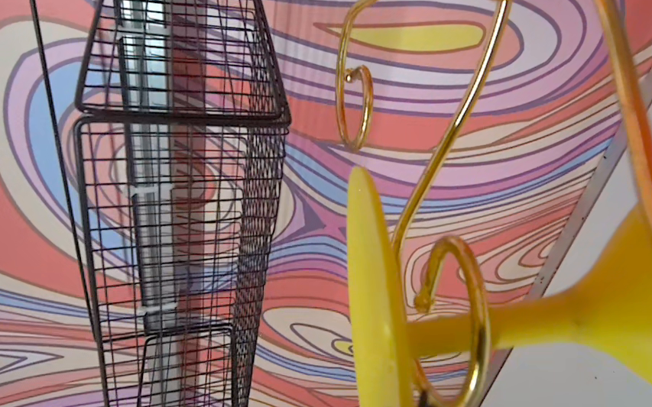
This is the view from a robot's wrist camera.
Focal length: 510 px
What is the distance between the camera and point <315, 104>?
46.7 cm
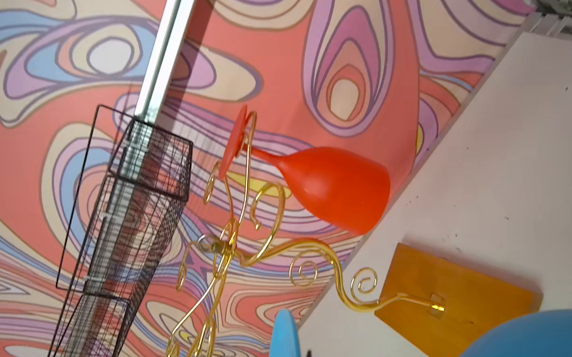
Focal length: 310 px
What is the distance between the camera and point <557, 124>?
37.4 cm
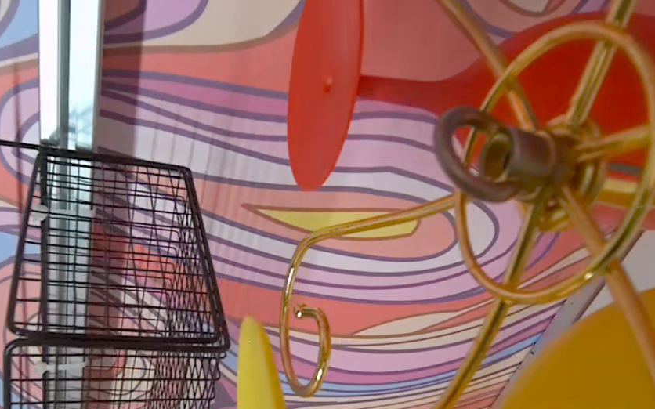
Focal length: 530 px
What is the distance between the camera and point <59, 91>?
29.4 cm
